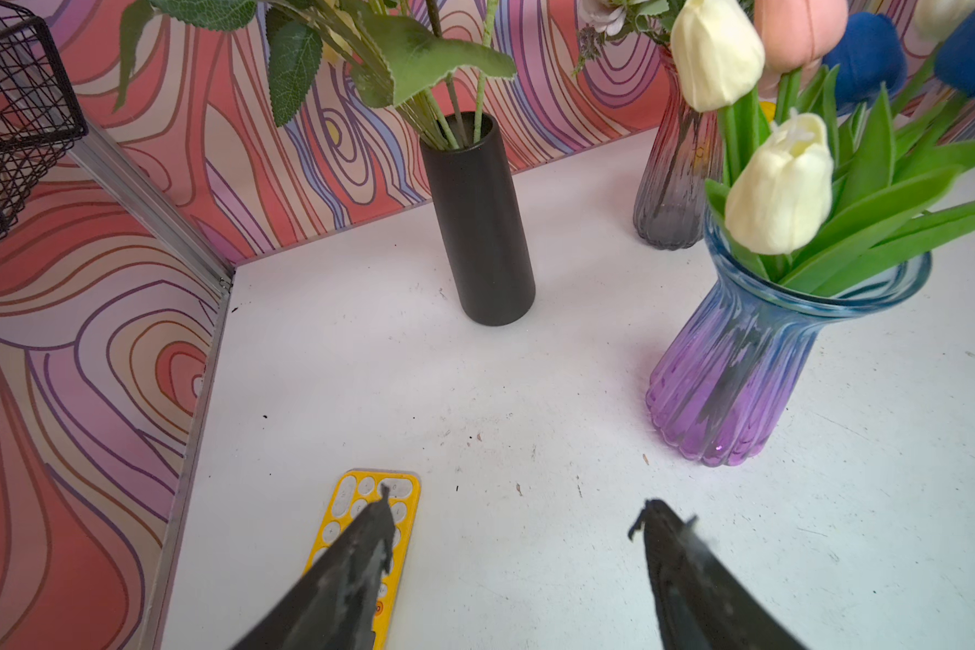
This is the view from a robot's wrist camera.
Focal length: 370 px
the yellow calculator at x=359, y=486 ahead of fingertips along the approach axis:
0.19 m
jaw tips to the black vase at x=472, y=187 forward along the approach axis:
0.27 m
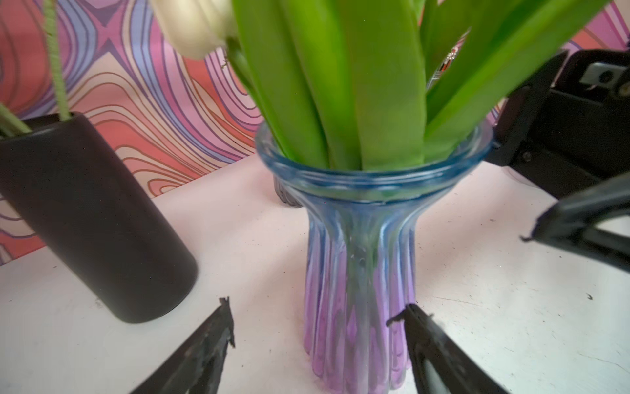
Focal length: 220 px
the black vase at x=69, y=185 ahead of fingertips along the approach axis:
0.10 m
